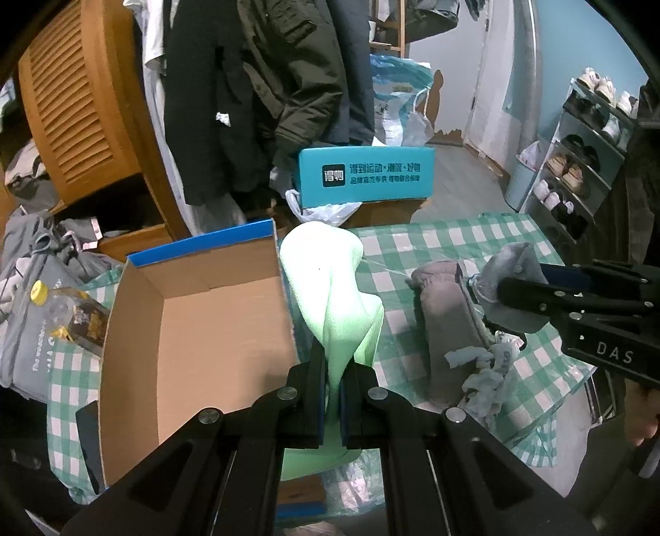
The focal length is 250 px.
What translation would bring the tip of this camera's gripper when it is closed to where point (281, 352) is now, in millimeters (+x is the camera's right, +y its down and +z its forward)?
(-60, 62, 183)

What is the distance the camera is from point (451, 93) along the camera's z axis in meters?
1.234

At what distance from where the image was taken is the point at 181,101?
37.3 centimetres

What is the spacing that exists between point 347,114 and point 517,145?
1.452 meters

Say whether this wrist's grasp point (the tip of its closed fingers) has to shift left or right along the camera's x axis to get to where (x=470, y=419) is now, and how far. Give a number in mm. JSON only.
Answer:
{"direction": "right", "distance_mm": 44}

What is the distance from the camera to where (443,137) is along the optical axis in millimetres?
1540

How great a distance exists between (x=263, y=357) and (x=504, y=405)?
33.7 cm

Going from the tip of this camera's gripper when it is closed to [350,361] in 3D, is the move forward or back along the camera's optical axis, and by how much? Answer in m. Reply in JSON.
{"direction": "back", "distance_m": 0.031}

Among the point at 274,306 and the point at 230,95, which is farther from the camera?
the point at 230,95

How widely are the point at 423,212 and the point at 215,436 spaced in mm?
1172

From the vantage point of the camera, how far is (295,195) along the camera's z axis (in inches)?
22.03

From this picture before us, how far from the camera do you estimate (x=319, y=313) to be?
106mm

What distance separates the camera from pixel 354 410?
7.4 cm

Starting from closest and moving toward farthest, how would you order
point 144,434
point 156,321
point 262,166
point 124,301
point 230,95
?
point 144,434 → point 124,301 → point 156,321 → point 230,95 → point 262,166

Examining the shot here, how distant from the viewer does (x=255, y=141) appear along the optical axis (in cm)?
50.4

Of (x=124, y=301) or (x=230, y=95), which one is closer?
(x=124, y=301)

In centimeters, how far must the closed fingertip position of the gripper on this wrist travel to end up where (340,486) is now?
20.7

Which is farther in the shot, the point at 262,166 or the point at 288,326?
the point at 262,166

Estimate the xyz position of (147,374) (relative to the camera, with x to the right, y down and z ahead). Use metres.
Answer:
(-0.248, 0.133, 0.262)

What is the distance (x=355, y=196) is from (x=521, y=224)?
41.1 centimetres

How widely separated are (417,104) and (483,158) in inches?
56.42

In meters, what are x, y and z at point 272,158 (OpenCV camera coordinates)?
(-0.139, -0.298, 0.570)

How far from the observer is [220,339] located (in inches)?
12.74

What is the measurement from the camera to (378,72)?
444 mm

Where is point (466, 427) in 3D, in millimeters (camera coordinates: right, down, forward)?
(41, 45, 57)

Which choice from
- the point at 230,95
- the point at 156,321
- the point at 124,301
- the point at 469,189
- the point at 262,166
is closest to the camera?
the point at 124,301

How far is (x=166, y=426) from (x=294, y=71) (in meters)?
0.662
